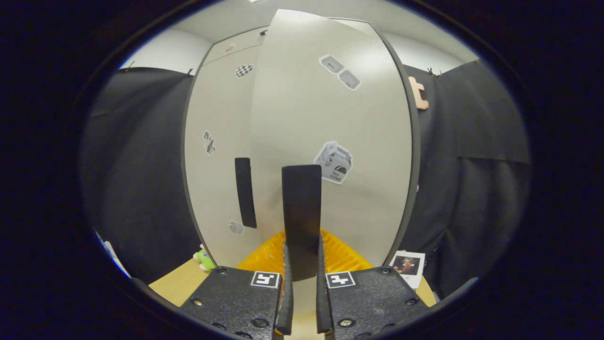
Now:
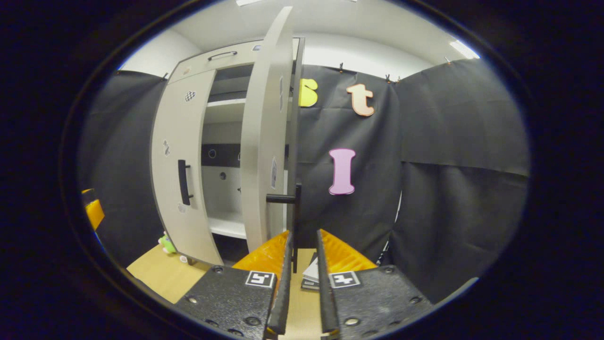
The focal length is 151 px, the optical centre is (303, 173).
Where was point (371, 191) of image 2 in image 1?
[432, 189]
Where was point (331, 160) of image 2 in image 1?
hidden
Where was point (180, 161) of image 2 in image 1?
[240, 160]
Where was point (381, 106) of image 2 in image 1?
[433, 99]
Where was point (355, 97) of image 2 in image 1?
[409, 89]
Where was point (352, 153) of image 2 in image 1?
hidden
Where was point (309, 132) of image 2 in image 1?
hidden
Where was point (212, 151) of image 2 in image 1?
hidden
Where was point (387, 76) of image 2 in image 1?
[429, 70]
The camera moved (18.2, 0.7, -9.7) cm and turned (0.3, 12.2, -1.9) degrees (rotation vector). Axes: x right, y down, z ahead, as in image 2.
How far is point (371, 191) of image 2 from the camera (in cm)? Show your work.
Same point in image 1: (432, 189)
Lens distortion: too large to triangulate
Depth by eye ≈ 91.5 cm
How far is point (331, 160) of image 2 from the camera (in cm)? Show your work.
Same point in image 1: hidden, so can't triangulate
Depth by eye ≈ 87.7 cm
